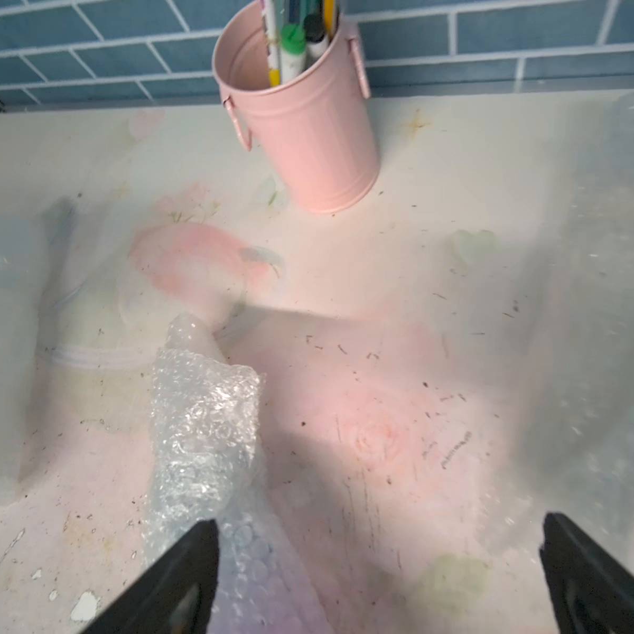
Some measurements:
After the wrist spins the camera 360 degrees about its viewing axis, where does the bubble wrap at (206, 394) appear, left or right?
left
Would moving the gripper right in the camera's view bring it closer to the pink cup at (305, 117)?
no
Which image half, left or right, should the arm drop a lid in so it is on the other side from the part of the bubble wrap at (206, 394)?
right
